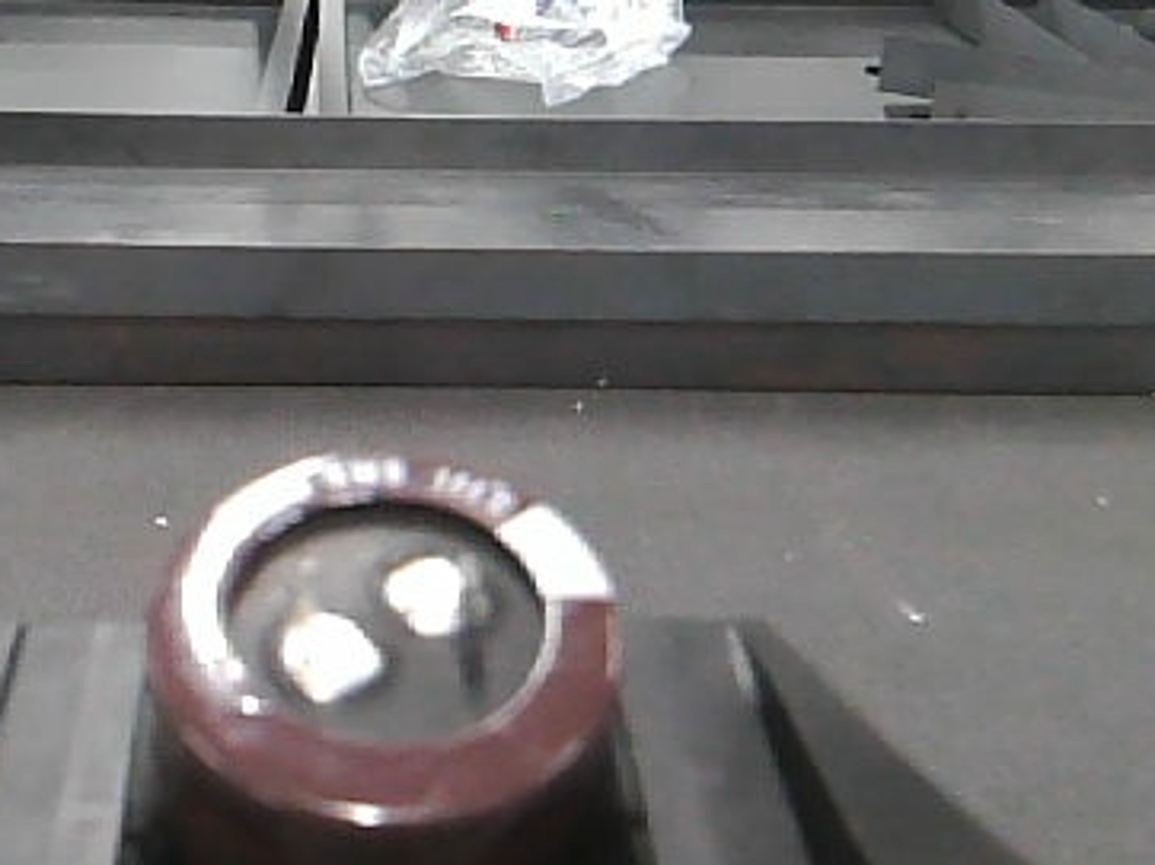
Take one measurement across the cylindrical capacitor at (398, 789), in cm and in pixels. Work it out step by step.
Physical size ≈ 2.6 cm
Endpoints: (161, 789), (598, 789)
Size in the image = 598 − 161 = 437 px
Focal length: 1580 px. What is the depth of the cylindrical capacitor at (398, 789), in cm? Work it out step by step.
Depth = focal length × physical size / size in the image = 1580 × 2.6 / 437 = 9.4 cm
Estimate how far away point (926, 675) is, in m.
0.593
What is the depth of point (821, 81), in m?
1.466
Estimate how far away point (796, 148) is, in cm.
100.0
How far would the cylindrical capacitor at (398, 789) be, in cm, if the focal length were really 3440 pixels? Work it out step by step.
Depth = focal length × physical size / size in the image = 3440 × 2.6 / 437 = 20.5 cm
